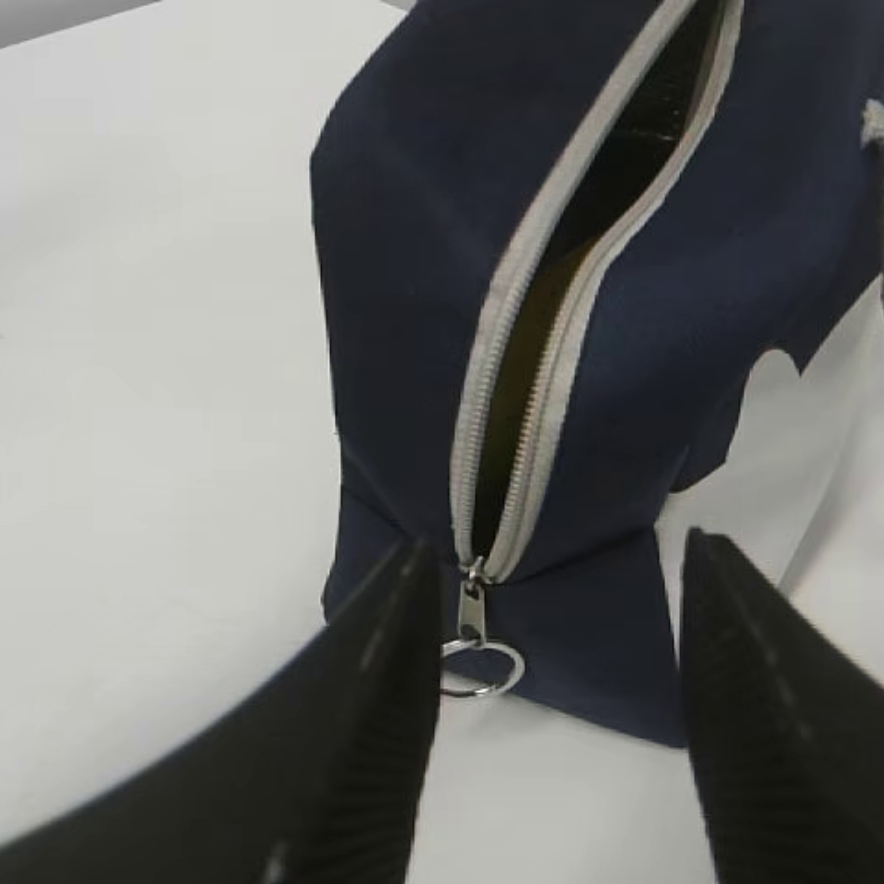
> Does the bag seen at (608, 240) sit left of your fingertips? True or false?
false
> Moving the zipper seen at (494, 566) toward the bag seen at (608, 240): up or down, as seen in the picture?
up
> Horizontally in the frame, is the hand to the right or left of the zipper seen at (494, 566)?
right
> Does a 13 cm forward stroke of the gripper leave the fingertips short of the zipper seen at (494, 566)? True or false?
false
